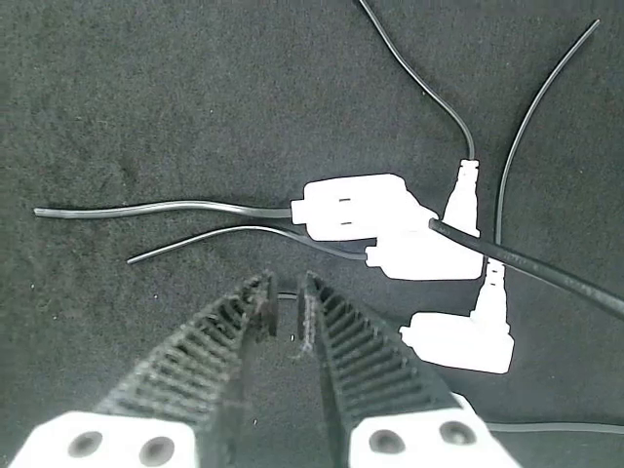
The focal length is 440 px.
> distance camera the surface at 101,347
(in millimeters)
255 millimeters.
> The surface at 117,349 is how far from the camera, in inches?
10.1 inches.
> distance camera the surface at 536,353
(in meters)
0.283 meters.
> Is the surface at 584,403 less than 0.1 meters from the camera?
No.
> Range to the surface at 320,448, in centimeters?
27.9 centimeters.
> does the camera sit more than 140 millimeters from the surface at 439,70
Yes.
